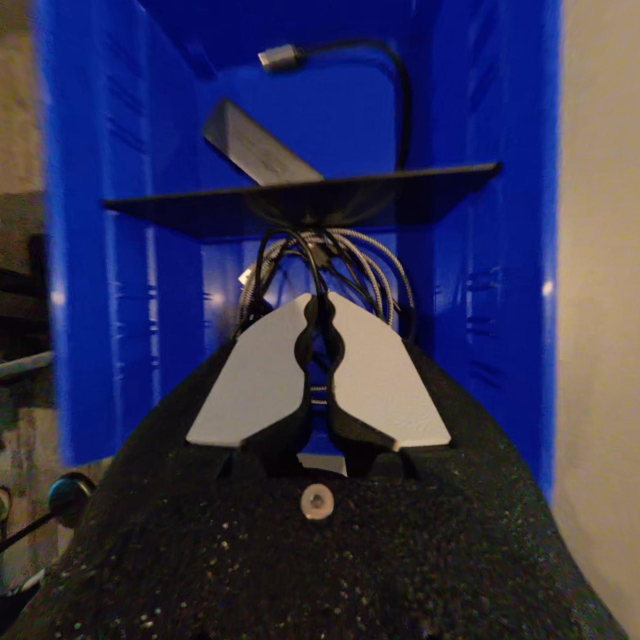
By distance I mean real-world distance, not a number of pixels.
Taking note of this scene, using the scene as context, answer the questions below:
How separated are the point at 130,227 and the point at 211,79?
0.149m

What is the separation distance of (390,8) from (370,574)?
0.279 m

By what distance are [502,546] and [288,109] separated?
0.863 feet

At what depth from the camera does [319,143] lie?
0.205 m

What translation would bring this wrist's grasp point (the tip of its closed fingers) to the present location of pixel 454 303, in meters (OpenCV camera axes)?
(0.082, 0.000, 0.019)

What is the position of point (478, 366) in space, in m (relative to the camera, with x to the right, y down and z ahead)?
(0.082, 0.024, 0.139)

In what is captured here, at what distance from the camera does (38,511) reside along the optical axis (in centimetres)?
127.0

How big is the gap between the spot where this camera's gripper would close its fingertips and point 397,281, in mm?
83

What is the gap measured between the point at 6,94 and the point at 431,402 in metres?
2.081

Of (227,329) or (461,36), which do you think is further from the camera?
(227,329)

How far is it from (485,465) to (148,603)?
0.066 metres

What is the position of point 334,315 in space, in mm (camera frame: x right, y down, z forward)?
(6, -2, 112)

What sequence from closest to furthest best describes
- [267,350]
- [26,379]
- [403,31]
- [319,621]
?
[319,621], [267,350], [403,31], [26,379]

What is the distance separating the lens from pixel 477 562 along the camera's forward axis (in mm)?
43

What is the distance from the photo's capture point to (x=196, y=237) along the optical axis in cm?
21.3

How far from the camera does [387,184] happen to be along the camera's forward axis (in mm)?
126

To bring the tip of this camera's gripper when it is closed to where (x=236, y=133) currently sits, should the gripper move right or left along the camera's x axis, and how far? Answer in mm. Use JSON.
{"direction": "left", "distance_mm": 63}

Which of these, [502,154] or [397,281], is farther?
[397,281]

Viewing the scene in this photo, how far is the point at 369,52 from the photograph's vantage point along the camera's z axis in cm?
19.6

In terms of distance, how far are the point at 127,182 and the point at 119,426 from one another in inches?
5.65

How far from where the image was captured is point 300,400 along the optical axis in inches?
2.91

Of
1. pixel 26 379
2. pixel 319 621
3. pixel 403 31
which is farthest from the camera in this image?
pixel 26 379

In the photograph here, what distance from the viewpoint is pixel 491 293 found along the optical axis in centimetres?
12.7

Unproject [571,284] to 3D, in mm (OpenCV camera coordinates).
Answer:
(172, -24, 184)

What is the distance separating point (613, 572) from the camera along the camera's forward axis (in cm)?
18.5

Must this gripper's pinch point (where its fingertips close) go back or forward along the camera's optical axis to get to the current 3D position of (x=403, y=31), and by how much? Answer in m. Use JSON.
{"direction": "forward", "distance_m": 0.044}
